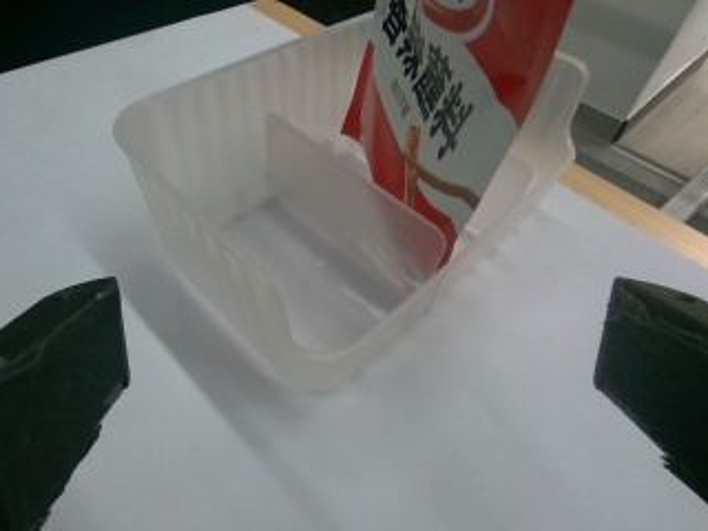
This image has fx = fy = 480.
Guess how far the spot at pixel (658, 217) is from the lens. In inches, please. Around 14.6 inches.
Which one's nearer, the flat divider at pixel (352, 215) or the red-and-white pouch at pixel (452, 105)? The red-and-white pouch is nearer the lens.
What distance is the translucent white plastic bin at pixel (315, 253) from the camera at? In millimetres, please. It's roughly 286 millimetres from the lens.
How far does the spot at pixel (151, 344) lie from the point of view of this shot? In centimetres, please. The spot at pixel (151, 344) sits about 23.7 centimetres away.
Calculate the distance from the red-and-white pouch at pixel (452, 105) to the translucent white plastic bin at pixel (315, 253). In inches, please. About 4.8 inches, straight-line.
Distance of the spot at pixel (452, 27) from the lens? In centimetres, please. It's 19.3 centimetres away.
